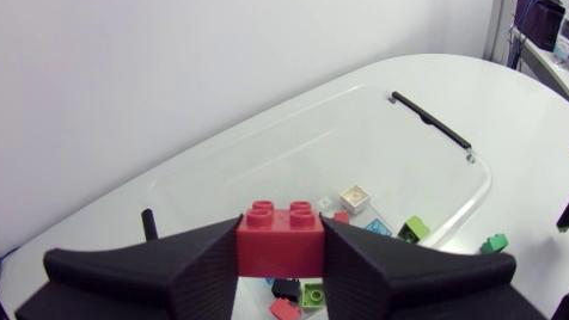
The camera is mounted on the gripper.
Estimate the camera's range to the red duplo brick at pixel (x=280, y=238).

Maybe 9.3 centimetres.

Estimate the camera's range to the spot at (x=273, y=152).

Maybe 28.9 centimetres.

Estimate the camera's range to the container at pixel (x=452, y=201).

Maybe 24.4 centimetres.

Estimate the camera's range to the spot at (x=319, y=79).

Maybe 64.0 centimetres.

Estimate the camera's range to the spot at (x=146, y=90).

Maybe 42.9 centimetres.

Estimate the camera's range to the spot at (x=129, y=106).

Maybe 42.7 centimetres.

